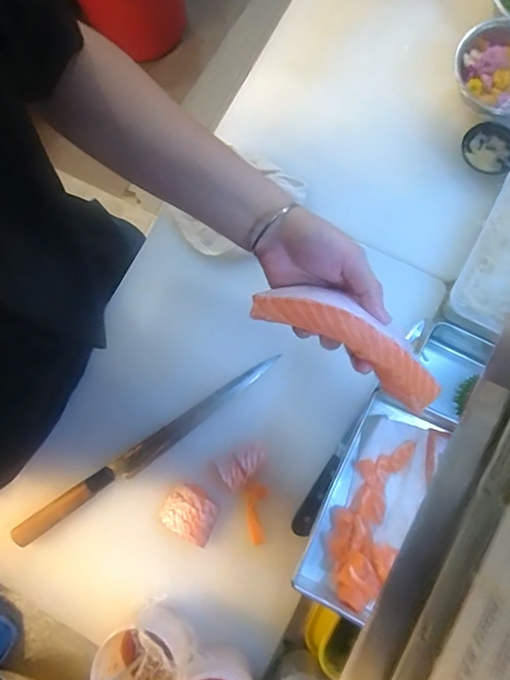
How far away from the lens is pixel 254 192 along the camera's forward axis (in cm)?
42.1

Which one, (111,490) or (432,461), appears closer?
(432,461)

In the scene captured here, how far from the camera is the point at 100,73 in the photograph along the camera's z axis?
1.336ft

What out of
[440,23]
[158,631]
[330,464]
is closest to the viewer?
[158,631]

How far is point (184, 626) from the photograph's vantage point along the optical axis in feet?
1.749

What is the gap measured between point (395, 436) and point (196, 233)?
0.375 metres

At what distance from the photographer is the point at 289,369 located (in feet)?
2.075

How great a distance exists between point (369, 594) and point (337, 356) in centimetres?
27.3

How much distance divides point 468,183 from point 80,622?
2.448 ft

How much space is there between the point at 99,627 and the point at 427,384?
1.558 ft

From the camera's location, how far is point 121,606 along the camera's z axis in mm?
577

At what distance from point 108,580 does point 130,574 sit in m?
0.028

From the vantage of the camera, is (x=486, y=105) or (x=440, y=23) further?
(x=440, y=23)

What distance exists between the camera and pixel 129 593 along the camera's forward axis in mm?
578

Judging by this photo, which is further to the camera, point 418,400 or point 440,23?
point 440,23

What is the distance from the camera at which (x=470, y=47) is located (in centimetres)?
64.3

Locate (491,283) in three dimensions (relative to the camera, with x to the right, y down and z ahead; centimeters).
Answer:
(28.4, -6.8, 57.5)

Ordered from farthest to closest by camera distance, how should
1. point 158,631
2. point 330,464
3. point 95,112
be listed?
1. point 330,464
2. point 158,631
3. point 95,112

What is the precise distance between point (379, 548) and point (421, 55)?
2.258 feet

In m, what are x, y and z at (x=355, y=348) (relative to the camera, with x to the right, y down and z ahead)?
(0.085, 0.007, 0.404)

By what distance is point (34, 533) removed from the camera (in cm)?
57.6

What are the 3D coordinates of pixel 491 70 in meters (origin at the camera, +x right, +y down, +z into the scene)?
(0.310, -0.353, 0.629)

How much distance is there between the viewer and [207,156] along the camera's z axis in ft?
1.380
